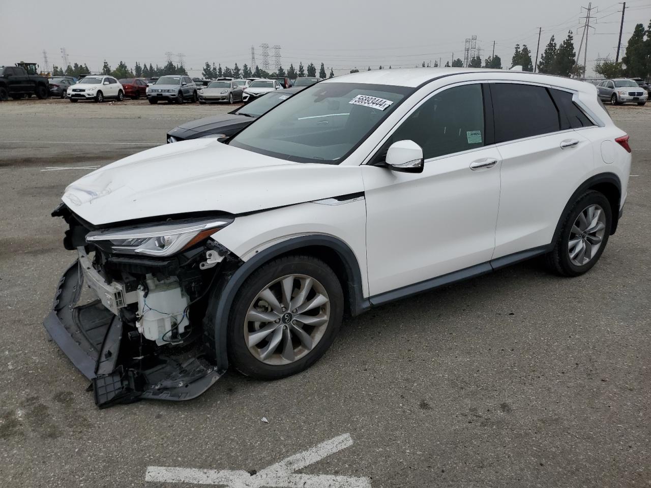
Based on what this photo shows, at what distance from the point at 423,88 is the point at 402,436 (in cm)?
224

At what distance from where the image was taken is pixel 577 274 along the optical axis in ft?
16.0

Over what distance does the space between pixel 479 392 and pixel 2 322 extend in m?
3.33

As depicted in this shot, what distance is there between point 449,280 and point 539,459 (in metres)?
1.44

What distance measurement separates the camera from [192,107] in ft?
92.3

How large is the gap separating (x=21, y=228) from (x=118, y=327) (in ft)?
12.0

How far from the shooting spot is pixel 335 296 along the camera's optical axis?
338 cm

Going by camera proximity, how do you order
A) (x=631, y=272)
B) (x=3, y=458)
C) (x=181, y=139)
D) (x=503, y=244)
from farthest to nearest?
1. (x=181, y=139)
2. (x=631, y=272)
3. (x=503, y=244)
4. (x=3, y=458)

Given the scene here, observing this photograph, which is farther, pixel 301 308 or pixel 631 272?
pixel 631 272

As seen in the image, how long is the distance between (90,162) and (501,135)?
330 inches

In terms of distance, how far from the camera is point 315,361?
3.46 m

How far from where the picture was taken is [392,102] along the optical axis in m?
3.68

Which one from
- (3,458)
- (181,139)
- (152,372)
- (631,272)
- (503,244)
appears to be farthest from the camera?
(181,139)

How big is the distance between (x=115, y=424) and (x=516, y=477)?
2.02m

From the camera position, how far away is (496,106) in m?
4.11

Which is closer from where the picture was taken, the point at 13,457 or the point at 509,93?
the point at 13,457

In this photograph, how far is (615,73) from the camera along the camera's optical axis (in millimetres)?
75562

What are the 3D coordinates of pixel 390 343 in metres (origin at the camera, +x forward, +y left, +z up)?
(3.80, -0.45, -0.69)

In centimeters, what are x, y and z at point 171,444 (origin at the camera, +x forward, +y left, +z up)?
(278, 77, -101)

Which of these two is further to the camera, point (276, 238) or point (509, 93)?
point (509, 93)

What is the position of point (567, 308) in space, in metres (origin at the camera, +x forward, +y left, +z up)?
(4.33, -1.90, -0.50)

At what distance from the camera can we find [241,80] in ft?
109

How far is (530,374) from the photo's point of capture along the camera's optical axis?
342cm
